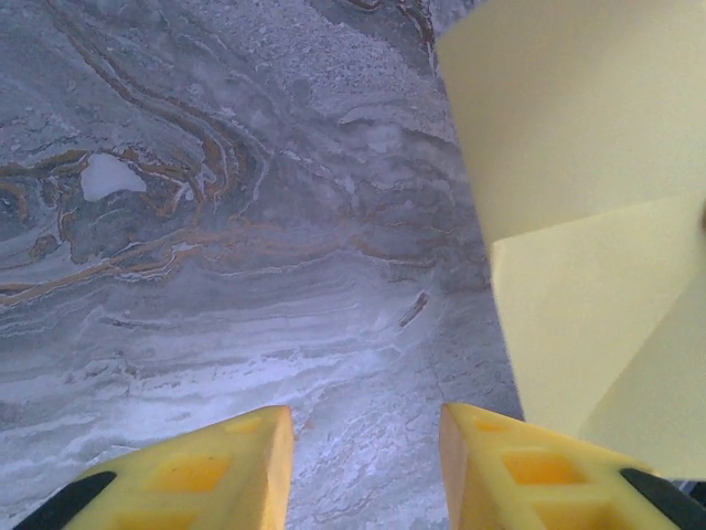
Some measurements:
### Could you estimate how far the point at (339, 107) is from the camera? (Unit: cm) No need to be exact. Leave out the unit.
22

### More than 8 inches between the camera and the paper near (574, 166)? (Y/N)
N

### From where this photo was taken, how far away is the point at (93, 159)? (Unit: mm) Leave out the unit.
162

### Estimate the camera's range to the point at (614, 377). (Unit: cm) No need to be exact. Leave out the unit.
16

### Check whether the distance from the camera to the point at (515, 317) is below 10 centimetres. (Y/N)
N

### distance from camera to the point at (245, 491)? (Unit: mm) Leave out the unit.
60

